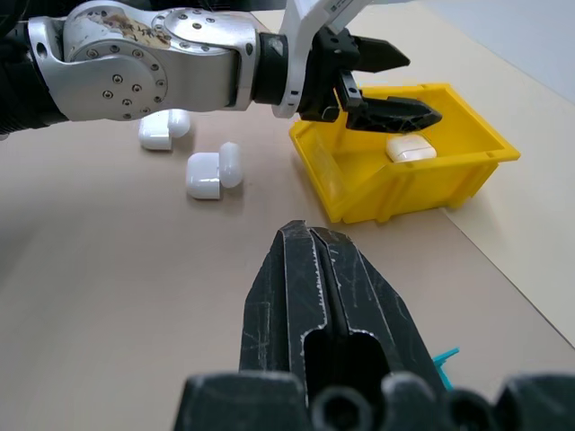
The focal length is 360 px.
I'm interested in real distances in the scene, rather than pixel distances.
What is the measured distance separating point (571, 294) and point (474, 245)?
0.286ft

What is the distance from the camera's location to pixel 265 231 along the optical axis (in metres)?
0.312

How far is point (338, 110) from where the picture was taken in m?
0.273

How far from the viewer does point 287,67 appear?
0.241 meters

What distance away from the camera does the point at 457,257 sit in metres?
0.321

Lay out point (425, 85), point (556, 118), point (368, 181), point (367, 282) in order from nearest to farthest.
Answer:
point (367, 282) → point (368, 181) → point (425, 85) → point (556, 118)

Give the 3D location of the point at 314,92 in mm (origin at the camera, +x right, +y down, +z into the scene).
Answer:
(23, -89, 256)

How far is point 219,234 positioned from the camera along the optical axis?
30.3 centimetres

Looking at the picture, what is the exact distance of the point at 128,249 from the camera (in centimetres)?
28.1

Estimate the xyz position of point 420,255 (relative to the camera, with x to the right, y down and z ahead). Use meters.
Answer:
(0.124, 0.037, 0.316)

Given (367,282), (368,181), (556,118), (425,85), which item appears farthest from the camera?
(556,118)

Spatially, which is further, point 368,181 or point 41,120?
point 368,181

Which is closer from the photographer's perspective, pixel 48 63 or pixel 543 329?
pixel 48 63

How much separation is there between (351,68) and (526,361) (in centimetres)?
25.4

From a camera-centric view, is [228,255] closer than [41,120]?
No

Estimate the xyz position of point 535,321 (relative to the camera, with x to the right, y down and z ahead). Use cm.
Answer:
(20.7, 8.8, 28.6)

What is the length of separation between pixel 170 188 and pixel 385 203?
0.644 ft

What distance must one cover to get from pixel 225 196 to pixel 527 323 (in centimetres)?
27.8

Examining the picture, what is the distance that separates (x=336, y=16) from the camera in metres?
0.225

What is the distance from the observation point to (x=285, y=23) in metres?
0.245

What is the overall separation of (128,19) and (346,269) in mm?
214

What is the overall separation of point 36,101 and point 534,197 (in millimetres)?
465

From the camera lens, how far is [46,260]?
264 mm
